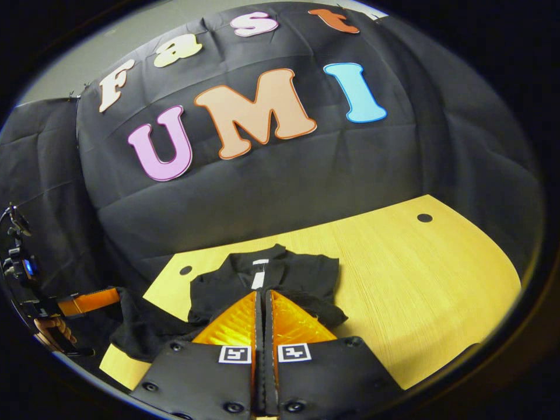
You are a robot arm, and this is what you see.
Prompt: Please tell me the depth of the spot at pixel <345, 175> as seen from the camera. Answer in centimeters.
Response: Approx. 66.7 centimeters.

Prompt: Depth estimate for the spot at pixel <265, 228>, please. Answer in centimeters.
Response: Approx. 75.1 centimeters.

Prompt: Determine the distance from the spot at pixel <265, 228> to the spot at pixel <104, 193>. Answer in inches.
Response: Approx. 34.0 inches.

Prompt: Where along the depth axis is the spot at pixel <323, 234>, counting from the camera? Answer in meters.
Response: Approx. 0.636 meters.

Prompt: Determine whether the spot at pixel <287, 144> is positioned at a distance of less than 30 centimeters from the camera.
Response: Nope.

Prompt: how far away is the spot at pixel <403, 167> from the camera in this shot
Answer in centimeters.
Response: Approx. 64.0 centimeters.

